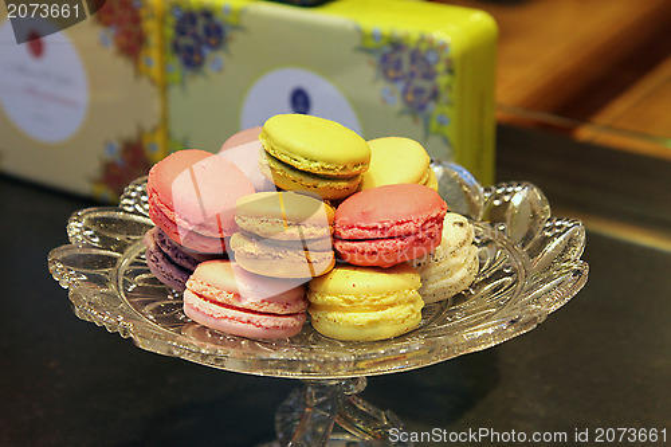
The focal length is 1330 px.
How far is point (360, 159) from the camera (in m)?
0.52
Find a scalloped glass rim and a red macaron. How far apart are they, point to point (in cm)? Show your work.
Scalloped glass rim: pixel (443, 334), depth ≈ 51.0 cm
Red macaron: pixel (388, 224), depth ≈ 50.4 cm
Difference across the image ≈ 4.7 cm
Depth difference = 51.0 - 50.4 = 0.6 cm
Distance = √(difference across the image² + depth difference²) = √(4.7² + 0.6²) = 4.7 cm
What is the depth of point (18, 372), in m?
0.70
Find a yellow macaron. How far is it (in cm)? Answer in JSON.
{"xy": [313, 155], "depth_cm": 50.7}
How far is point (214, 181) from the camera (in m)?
0.53
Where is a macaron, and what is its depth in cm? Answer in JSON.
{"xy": [244, 301], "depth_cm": 50.8}
